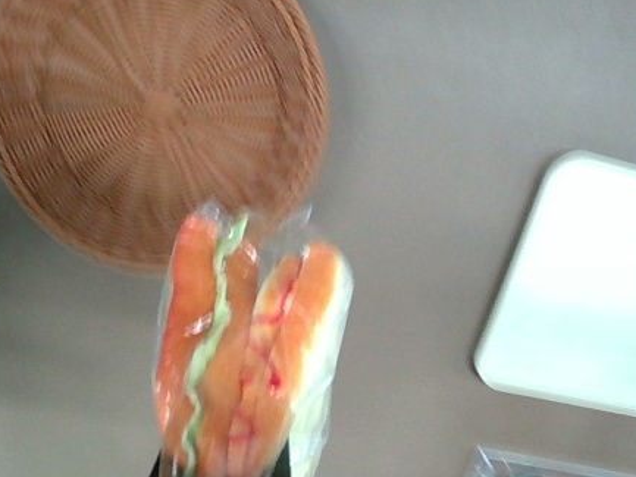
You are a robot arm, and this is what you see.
<question>Let me know the depth of the empty basket at (149, 84).</question>
<answer>Approximately 0.508 m.</answer>
<question>Let me know the depth of the sandwich at (247, 377).</question>
<answer>Approximately 0.146 m.</answer>
<question>Let me know the depth of pixel (143, 460).</question>
<answer>Approximately 0.645 m.</answer>
